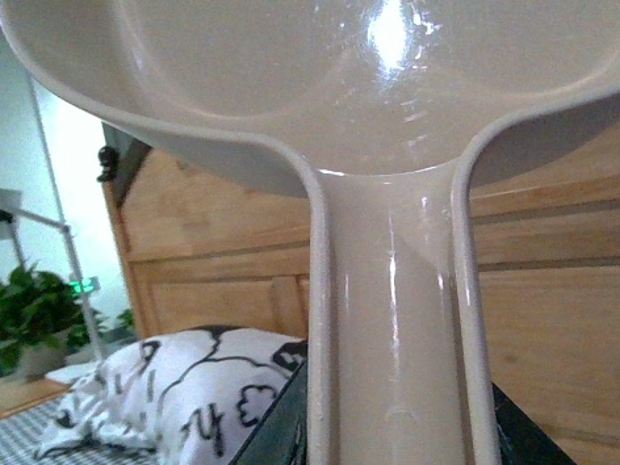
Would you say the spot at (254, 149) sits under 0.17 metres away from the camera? Yep.
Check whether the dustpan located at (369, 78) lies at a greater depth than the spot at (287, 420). Yep.
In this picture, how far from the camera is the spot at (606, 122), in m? About 0.100 metres.
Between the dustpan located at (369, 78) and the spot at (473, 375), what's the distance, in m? About 0.122 metres.
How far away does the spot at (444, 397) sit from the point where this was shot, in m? About 0.083 metres.
